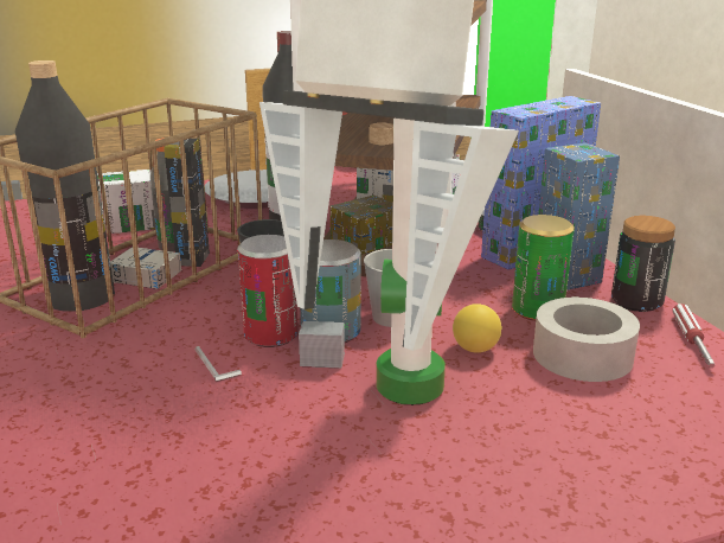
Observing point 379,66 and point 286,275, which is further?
point 286,275

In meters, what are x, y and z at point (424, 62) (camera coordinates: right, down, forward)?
(0.022, -0.074, 0.279)

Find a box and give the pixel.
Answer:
[148,264]

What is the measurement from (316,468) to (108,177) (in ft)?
2.431

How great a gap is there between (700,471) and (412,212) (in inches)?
22.47

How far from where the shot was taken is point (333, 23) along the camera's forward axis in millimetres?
288

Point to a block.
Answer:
(321, 344)

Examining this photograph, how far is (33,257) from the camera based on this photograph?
119.0 cm

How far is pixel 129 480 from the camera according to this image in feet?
2.360

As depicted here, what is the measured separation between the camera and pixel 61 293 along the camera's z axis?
40.09 inches

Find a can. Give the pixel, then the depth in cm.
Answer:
[267, 292], 90.8 cm

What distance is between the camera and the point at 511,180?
1.098m

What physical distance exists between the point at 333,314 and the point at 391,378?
0.137 m

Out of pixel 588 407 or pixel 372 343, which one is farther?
pixel 372 343

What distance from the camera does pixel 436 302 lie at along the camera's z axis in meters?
0.299

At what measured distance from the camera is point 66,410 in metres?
0.821

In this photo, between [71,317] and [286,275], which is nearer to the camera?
[286,275]

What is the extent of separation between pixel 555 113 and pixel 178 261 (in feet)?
1.862

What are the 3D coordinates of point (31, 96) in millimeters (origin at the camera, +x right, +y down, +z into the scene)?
(-394, -208, 939)

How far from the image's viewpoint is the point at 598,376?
87.1cm
